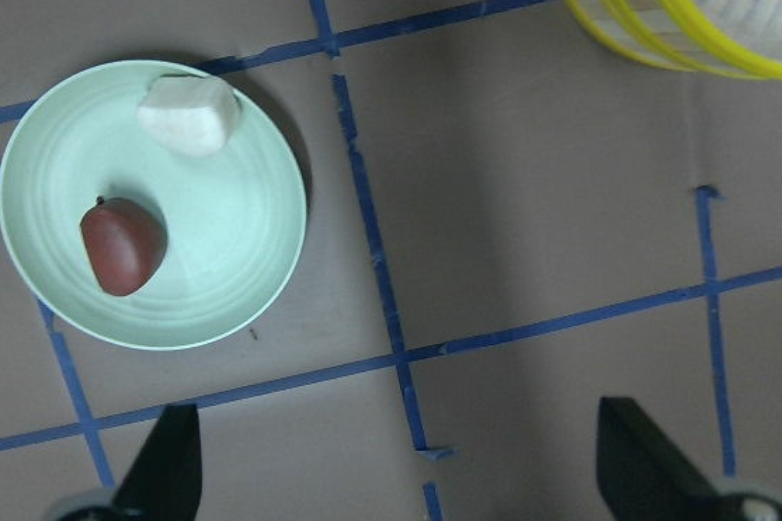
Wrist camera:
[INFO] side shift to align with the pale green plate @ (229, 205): left by 9.4cm
